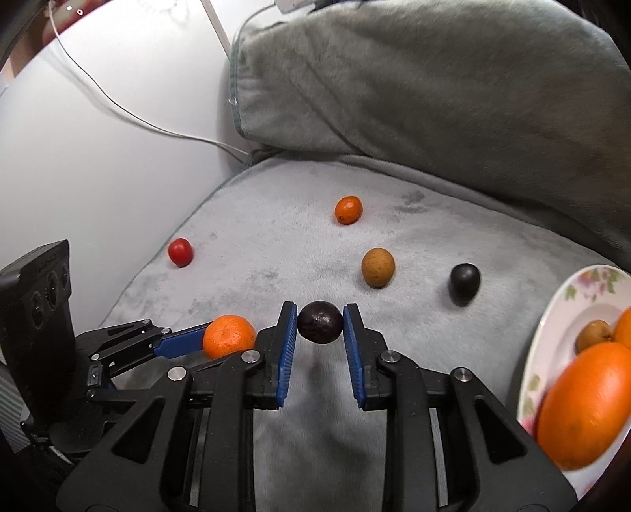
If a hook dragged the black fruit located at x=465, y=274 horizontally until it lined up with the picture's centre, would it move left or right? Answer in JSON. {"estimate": "left"}
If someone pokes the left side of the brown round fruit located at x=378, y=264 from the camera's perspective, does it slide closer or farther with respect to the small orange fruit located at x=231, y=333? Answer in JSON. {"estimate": "farther"}
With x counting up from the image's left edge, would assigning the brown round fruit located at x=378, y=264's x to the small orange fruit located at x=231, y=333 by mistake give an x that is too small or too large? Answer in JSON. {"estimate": "too large"}
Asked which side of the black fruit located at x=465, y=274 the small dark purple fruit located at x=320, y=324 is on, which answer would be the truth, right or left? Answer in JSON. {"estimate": "left"}
